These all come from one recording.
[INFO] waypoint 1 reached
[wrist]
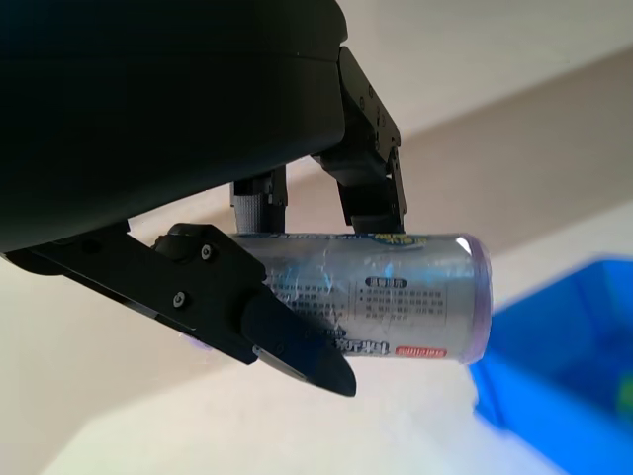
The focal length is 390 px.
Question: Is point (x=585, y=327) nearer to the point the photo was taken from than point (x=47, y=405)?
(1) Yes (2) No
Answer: (1) Yes

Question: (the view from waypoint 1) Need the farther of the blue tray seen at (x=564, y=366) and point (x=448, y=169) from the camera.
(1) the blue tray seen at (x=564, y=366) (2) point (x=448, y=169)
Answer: (2) point (x=448, y=169)

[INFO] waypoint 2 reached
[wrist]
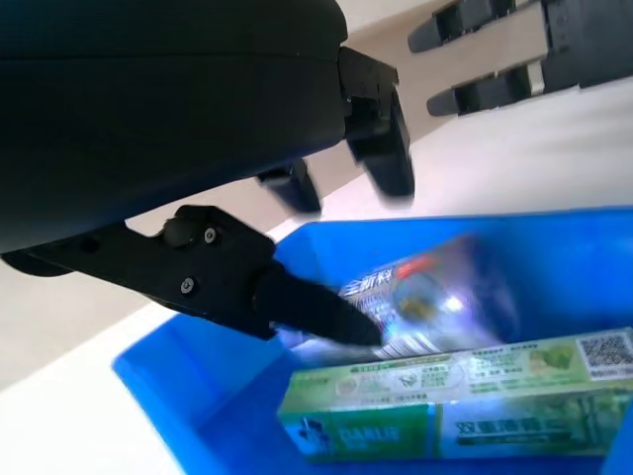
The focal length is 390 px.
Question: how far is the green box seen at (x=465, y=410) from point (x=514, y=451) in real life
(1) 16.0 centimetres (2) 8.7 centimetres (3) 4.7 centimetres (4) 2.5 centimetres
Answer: (4) 2.5 centimetres

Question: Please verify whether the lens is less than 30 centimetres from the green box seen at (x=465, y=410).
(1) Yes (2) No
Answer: (1) Yes

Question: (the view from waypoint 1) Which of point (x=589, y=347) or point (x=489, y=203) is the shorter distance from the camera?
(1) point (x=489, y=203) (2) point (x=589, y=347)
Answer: (2) point (x=589, y=347)

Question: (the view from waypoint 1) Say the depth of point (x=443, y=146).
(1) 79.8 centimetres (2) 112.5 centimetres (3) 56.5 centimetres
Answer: (3) 56.5 centimetres

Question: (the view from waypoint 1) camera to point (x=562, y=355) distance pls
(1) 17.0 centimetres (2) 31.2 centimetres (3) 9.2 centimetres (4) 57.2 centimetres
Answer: (2) 31.2 centimetres

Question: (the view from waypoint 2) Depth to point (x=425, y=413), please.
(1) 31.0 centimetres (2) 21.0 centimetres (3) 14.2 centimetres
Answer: (3) 14.2 centimetres

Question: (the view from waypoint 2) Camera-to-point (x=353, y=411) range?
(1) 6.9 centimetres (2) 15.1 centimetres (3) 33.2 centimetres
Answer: (2) 15.1 centimetres

